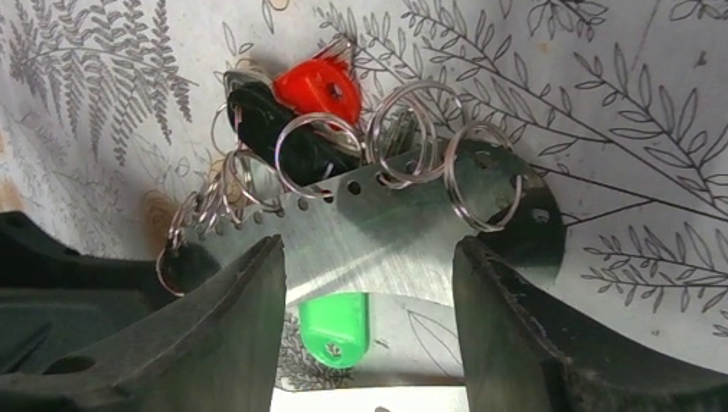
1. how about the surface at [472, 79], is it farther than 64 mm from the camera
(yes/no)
Yes
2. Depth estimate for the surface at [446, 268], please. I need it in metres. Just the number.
0.162
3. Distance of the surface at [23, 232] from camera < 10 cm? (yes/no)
No
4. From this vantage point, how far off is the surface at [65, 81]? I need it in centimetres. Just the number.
27.5
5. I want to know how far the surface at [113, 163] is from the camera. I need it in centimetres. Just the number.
27.1
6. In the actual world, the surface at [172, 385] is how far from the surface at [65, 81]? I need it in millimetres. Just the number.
246
